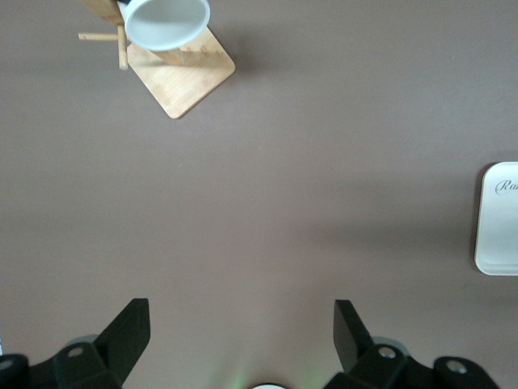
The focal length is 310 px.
(1) tool tip to the cup, distance please
Solution: around 31.4 centimeters
